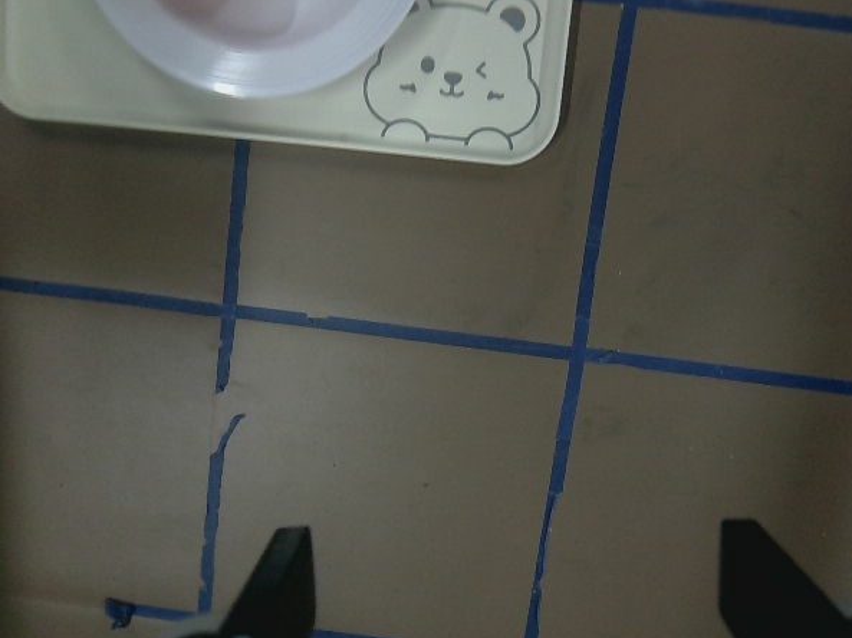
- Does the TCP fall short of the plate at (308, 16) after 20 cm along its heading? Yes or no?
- yes
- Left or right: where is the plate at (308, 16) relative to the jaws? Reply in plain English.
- With the gripper as reference, the plate at (308, 16) sits to the left.
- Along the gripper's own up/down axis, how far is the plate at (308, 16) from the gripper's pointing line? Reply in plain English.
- Measured in the wrist cam image, the plate at (308, 16)'s vertical distance from the end effector's aim line is 20.8 cm up.
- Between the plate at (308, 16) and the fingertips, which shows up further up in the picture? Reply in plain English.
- In the picture, the plate at (308, 16) appears further up.
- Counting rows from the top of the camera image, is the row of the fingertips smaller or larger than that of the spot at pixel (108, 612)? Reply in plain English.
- The row number is smaller for the fingertips.
